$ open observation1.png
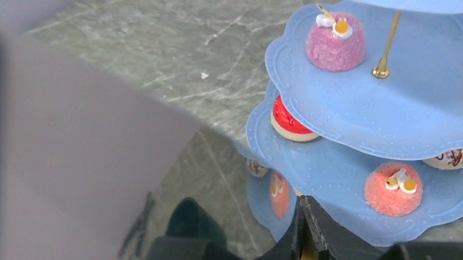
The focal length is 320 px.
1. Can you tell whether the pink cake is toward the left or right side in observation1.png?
Right.
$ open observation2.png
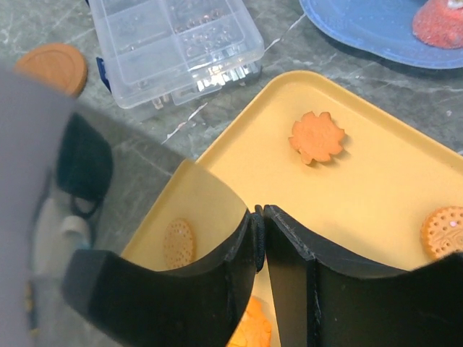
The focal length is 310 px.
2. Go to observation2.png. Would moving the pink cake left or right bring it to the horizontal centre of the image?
Left.
